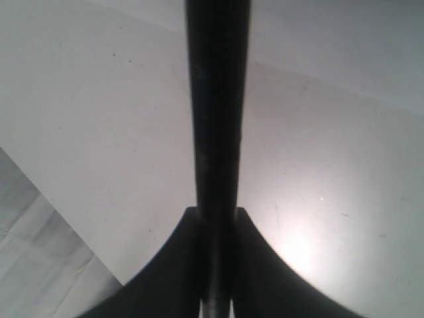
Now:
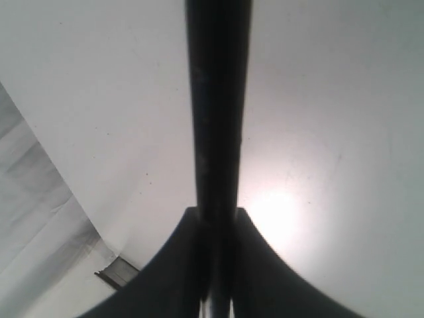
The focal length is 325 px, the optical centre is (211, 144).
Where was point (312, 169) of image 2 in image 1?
[262, 215]
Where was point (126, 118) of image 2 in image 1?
[122, 188]
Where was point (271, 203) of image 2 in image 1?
hidden
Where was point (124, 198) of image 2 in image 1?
[136, 252]
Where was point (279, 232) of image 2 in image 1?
hidden
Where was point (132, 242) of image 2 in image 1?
hidden
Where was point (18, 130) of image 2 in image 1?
[38, 203]
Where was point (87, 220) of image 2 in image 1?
[111, 275]
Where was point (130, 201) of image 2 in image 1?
[141, 254]
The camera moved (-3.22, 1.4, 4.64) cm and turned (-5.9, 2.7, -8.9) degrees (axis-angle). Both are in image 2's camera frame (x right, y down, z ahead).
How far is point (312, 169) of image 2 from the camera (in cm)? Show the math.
In image 1: (262, 215)
Lens distortion: small
Without the rotation = (262, 215) rotated by (5.9, -2.7, 8.9) degrees = (237, 186)
Shift in x = 237 - 312 = -75 px
Pixels from centre = 237 - 211 = 26 px
Depth = (focal length * move right - pixels from centre * move ahead) / shift = (325 * (-3.22) - 26 * 4.64) / (-75) = (-1046.5 - 120.64) / (-75) = -1167.14 / (-75) = 15.6 cm
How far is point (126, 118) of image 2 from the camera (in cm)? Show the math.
In image 1: (122, 188)
Lens distortion: small
Without the rotation = (122, 188) rotated by (5.9, -2.7, 8.9) degrees = (103, 139)
Shift in x = 103 - 126 = -23 px
Pixels from centre = 103 - 211 = -108 px
Depth = (focal length * move right - pixels from centre * move ahead) / shift = (325 * (-3.22) - (-108) * 4.64) / (-23) = (-1046.5 - (-501.12)) / (-23) = -545.38 / (-23) = 23.7 cm
